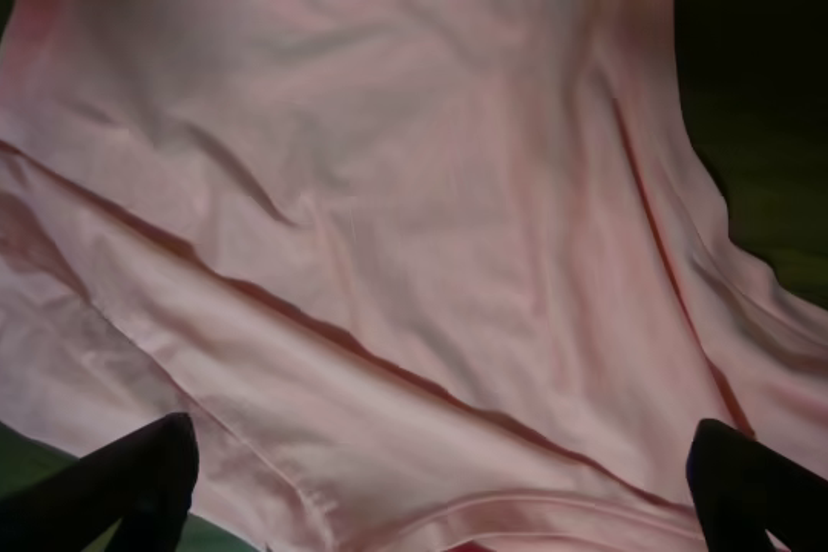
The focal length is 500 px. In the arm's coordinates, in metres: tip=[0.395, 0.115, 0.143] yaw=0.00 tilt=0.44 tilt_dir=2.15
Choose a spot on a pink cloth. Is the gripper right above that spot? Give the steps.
Pink cloth: at (305, 183)
Spot straight below the gripper: (522, 327)
Error right in the image: about -0.115 m
Error up in the image: about 0.071 m
Image right, in the arm's axes = (cos(yaw), sin(yaw)) = (cos(0.00), sin(0.00)) = (1.000, 0.000)
Image up, in the arm's axes = (-sin(yaw), cos(yaw)) = (0.000, 1.000)
Move = error right * image right + error up * image up = -0.115 * (1.000, 0.000) + 0.071 * (0.000, 1.000) = (-0.115, 0.071) m
Target = tip + move = (0.395, 0.115) + (-0.115, 0.071) = (0.280, 0.186) m
Distance to move = sqrt((-0.115)^2 + 0.071^2) = 0.135 m
Lined up (within 0.02 m)? 0.135 >= 0.02, so no
